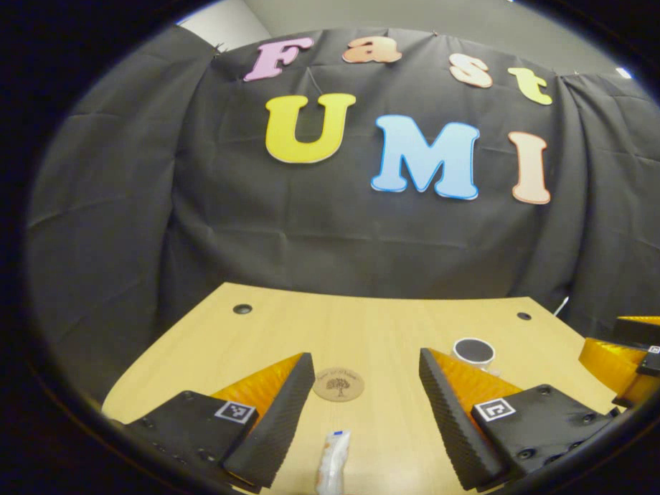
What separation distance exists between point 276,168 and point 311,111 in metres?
0.269

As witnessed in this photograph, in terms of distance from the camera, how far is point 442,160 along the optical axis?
26.53 inches

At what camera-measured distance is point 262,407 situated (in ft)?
0.247

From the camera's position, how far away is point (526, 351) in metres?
0.282

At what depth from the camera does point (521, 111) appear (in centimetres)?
51.1

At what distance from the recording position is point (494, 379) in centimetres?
7.4

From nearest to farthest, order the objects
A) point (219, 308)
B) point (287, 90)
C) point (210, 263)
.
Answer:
point (219, 308)
point (287, 90)
point (210, 263)

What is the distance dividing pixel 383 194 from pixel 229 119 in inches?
28.12

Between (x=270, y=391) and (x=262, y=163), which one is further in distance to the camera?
(x=262, y=163)

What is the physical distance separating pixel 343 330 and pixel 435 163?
0.663 metres

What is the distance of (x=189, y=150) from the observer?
2.536 feet

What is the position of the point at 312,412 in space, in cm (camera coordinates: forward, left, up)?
(24.3, 3.8, -25.8)

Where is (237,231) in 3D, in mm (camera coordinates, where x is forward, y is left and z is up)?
(833, 360, 70)

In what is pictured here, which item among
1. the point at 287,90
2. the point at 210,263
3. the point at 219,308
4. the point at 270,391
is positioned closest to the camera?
the point at 270,391

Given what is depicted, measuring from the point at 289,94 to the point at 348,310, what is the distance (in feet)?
2.801

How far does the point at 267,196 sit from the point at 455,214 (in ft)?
2.234

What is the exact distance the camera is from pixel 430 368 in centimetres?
10.4

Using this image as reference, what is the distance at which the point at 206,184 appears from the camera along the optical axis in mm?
800

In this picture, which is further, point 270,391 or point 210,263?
point 210,263

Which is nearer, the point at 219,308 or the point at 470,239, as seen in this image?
the point at 219,308

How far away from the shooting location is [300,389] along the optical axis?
0.351 ft

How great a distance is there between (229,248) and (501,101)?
4.202 ft

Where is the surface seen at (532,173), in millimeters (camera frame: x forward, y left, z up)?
(568, -741, 329)
